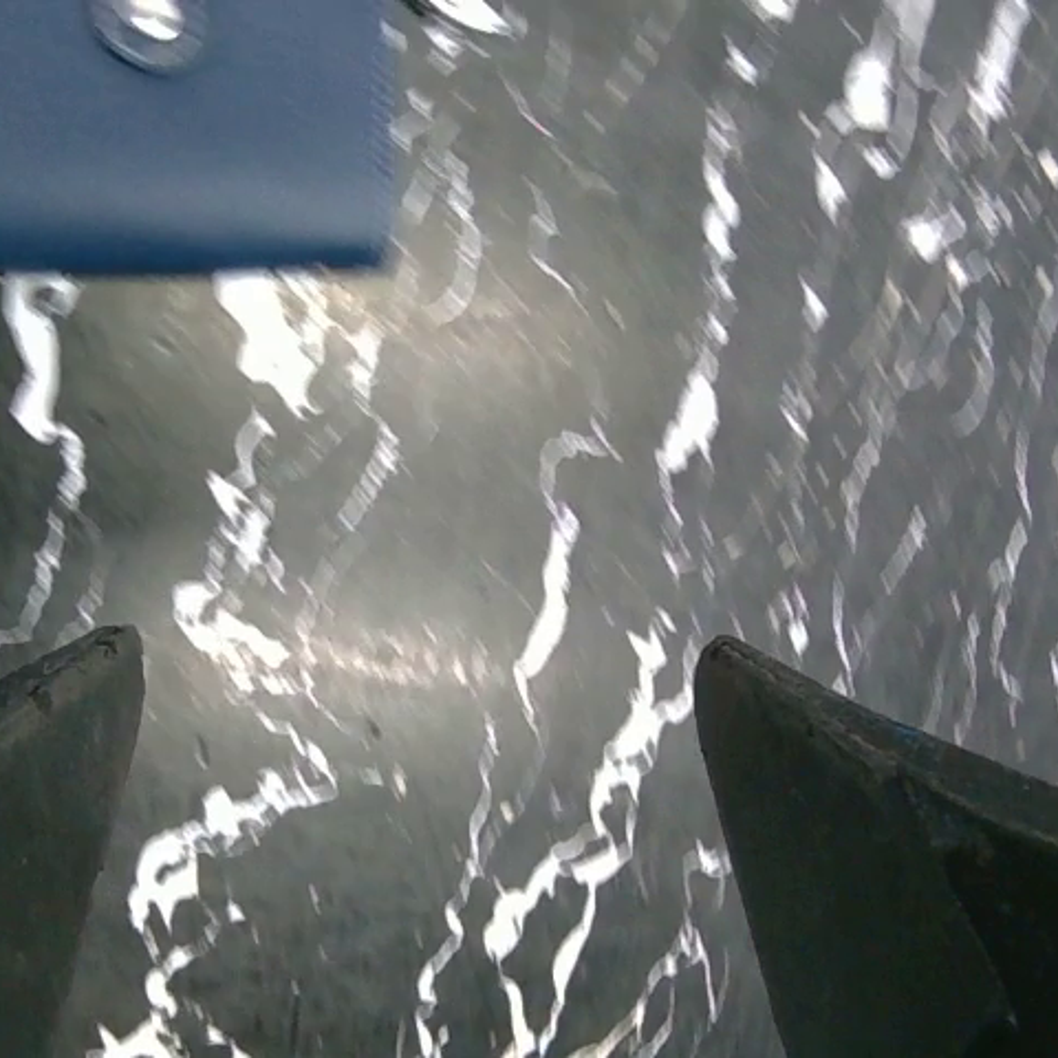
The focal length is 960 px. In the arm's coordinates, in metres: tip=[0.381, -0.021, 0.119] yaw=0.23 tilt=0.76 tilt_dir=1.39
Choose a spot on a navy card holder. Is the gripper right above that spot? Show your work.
Navy card holder: at (126, 137)
Going straight down, the gripper lands at: (276, 536)
Gap right in the picture ≈ -0.033 m
Gap up in the picture ≈ 0.089 m
Picture right, in the arm's axes = (cos(yaw), sin(yaw)) = (cos(0.23), sin(0.23)) = (0.974, 0.228)
Picture up, in the arm's axes = (-sin(yaw), cos(yaw)) = (-0.228, 0.974)
Move = gap right * picture right + gap up * picture up = -0.033 * (0.974, 0.228) + 0.089 * (-0.228, 0.974) = (-0.052, 0.079) m
Target = tip + move = (0.381, -0.021) + (-0.052, 0.079) = (0.329, 0.058) m
Length of the move = sqrt((-0.052)^2 + 0.079^2) = 0.095 m
Lined up (within 0.02 m)? 0.095 >= 0.02, so no
